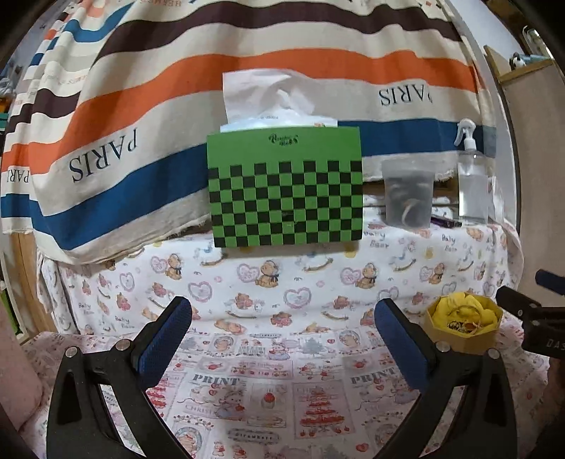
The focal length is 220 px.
the spot at <403, 263> depth from viewpoint: 272 millimeters.
the spot at <179, 76> depth from viewpoint: 218 millimeters.
the spot at <228, 417> depth from viewpoint: 145 millimeters.
